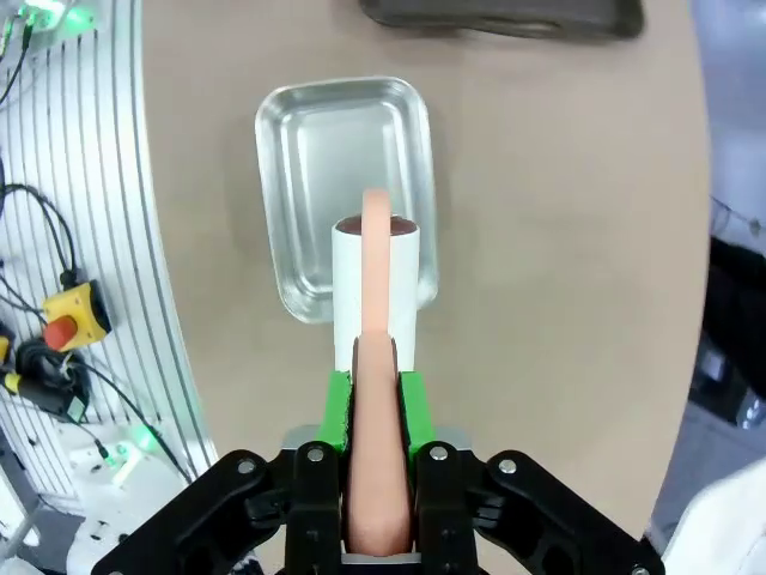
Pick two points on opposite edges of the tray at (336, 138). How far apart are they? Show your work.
Actual span ≈ 12.9 cm
Edge pixels: (264, 209), (433, 188)
Span in the image = √((433 - 264)² + (209 - 188)²) = 170 px
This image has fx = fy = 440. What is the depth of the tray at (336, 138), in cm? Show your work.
Distance = focal length · actual span / span in the image = 440 · 12.9 / 170 = 33.4 cm
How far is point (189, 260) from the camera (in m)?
0.374
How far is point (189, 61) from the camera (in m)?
0.326
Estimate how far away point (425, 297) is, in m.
0.344
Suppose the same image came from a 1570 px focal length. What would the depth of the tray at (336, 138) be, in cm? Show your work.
Distance = focal length · actual span / span in the image = 1570 · 12.9 / 170 = 119.1 cm
